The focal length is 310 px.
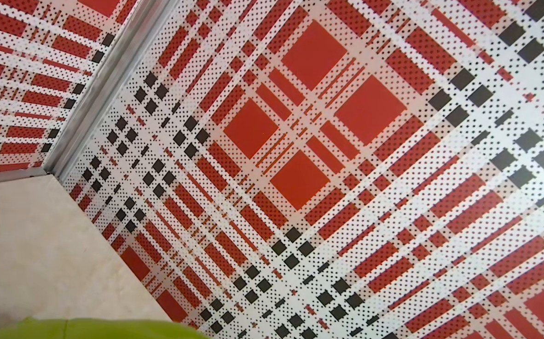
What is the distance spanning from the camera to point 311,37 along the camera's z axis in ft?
1.659

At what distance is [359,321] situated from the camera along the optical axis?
0.537 meters

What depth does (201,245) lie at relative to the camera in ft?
1.858

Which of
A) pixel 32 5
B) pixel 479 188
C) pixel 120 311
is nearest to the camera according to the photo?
pixel 32 5

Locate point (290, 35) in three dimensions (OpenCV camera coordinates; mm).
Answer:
(22, -194, 510)

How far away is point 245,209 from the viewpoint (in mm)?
547

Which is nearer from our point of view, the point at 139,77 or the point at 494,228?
the point at 494,228

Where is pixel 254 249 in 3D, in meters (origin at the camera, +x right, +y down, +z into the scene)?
(-0.035, 0.135, 0.552)

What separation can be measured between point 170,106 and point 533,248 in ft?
1.897

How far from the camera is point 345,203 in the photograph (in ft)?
1.712

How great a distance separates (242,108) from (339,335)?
400mm

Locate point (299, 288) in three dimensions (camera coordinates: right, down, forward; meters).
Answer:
(0.044, 0.195, 0.547)

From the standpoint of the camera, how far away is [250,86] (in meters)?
0.526

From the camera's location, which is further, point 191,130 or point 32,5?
point 191,130

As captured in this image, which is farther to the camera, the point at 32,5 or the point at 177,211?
the point at 177,211

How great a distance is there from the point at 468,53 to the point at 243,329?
0.535 metres

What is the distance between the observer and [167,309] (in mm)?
593

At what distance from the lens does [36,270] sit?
392 millimetres

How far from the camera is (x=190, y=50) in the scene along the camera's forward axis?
1.752ft

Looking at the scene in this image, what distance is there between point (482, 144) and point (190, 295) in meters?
0.522

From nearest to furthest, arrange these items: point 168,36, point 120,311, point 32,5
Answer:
point 32,5 → point 120,311 → point 168,36

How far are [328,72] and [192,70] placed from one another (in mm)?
225

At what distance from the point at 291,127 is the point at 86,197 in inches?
17.53
